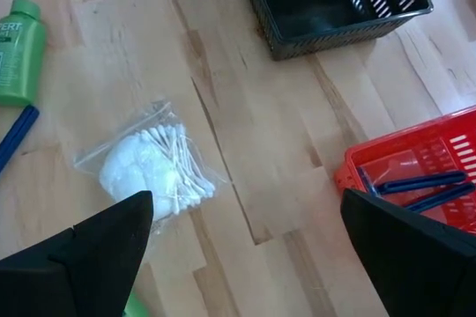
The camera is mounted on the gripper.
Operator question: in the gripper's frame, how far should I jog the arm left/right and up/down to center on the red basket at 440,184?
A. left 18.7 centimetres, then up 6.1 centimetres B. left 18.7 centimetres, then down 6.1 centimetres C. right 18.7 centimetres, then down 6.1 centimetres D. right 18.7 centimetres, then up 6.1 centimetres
C.
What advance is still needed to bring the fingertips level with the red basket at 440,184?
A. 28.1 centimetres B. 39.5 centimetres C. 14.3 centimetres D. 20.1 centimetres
C.
